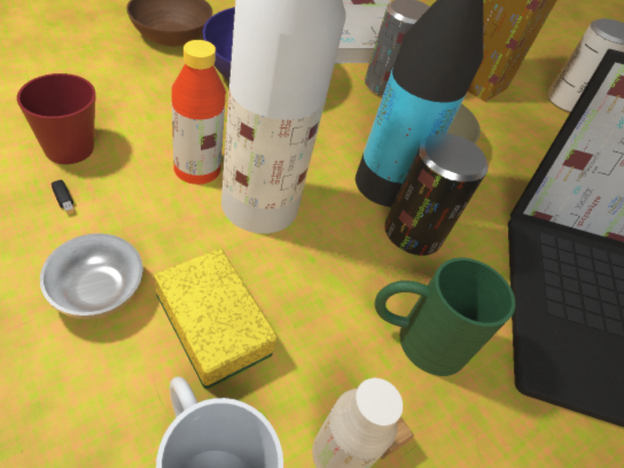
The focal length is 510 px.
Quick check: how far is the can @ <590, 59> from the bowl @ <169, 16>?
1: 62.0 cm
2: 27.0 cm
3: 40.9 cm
1
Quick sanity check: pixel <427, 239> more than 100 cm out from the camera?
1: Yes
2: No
2
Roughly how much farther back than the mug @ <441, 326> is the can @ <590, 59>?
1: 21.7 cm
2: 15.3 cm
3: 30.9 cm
3
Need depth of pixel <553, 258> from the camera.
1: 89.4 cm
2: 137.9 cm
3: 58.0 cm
3
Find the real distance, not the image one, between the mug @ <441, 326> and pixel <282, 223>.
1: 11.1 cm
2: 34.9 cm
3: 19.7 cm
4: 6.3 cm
3
